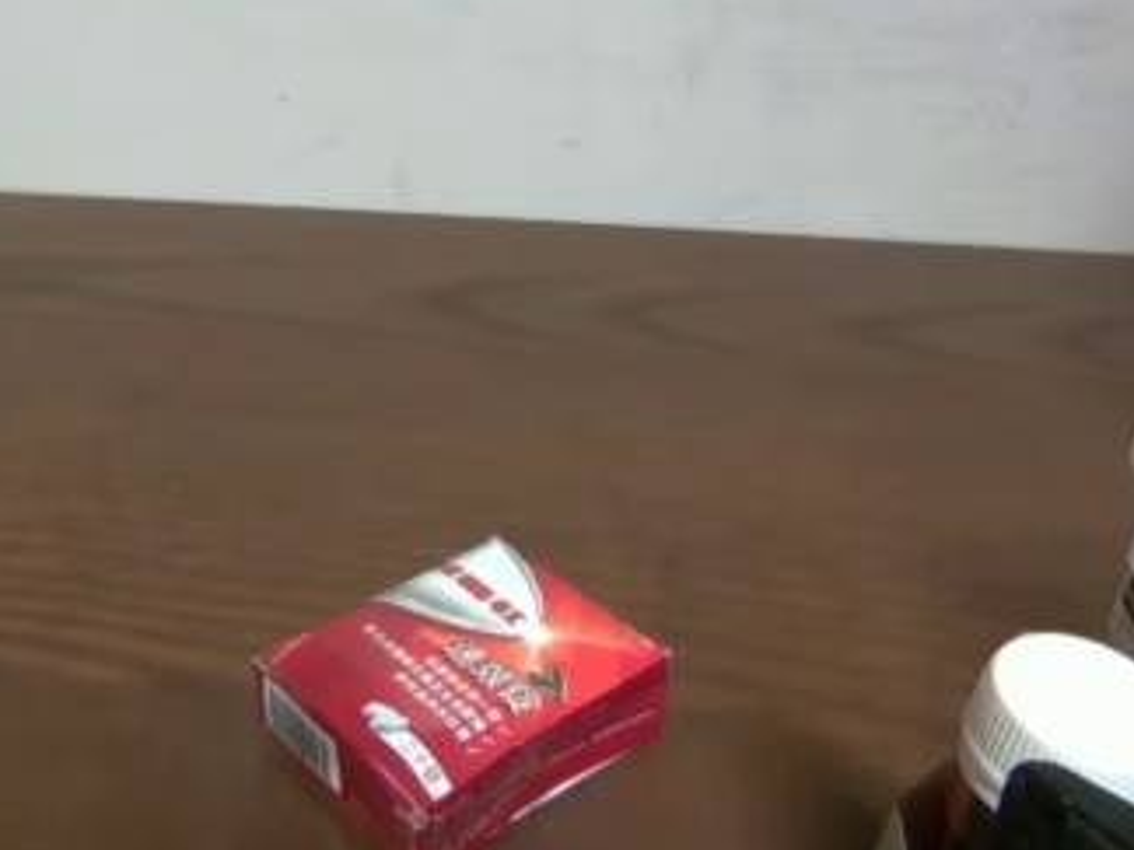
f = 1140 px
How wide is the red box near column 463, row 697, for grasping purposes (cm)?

Approximately 8.5cm.

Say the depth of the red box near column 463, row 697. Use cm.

Approximately 28.0cm.

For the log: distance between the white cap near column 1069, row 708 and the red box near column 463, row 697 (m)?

Approximately 0.137m.

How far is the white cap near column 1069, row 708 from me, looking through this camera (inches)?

Approximately 7.2in.

